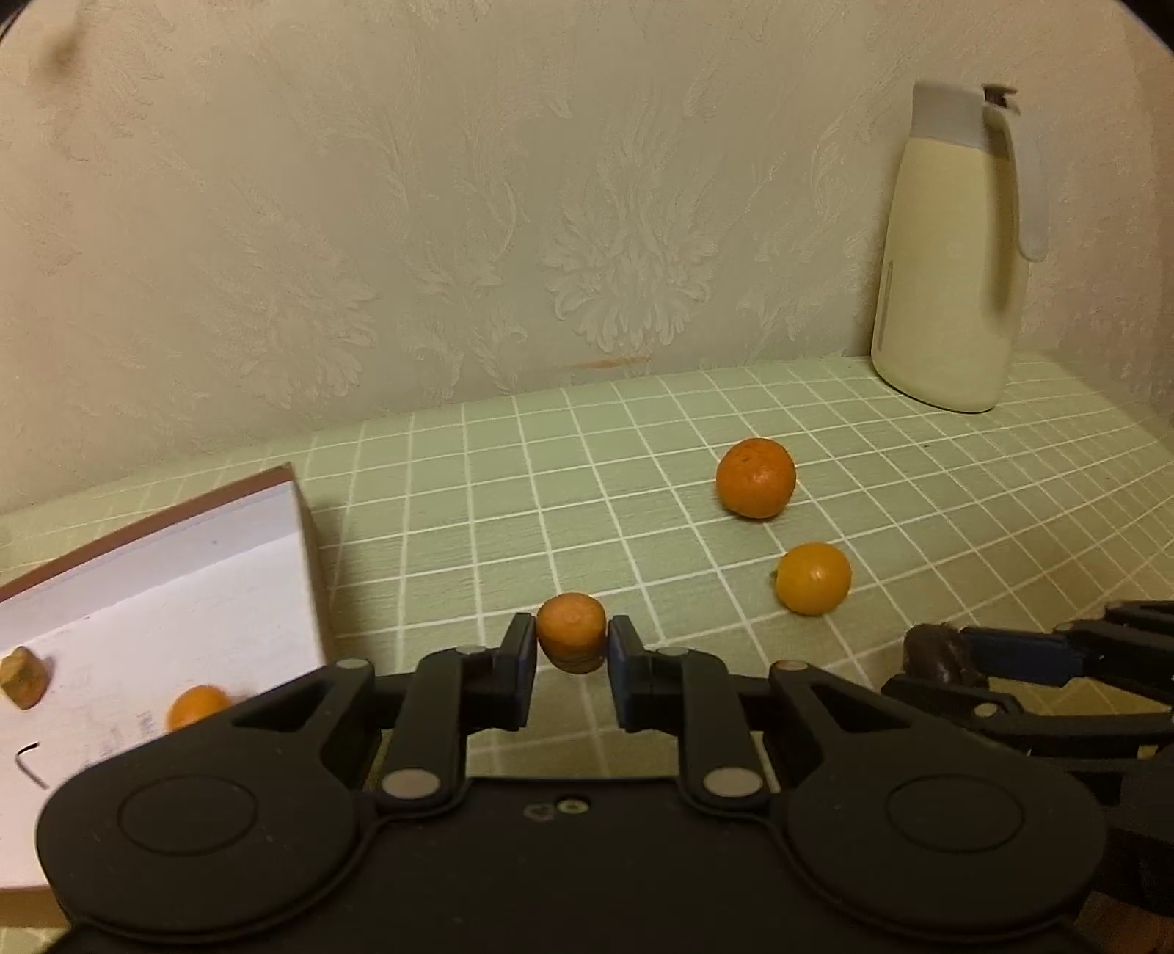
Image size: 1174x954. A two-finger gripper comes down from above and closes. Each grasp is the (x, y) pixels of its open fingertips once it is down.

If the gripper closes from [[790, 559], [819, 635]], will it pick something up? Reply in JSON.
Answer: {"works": true}

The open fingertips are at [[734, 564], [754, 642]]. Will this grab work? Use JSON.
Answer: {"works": false, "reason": "misses"}

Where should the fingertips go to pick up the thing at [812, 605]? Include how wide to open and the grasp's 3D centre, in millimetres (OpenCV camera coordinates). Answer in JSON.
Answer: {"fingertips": [[748, 567], [872, 600]], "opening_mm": 62, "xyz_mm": [107, 40, 232]}

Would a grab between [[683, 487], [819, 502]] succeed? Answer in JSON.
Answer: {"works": true}

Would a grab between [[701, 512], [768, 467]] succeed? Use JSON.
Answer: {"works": true}

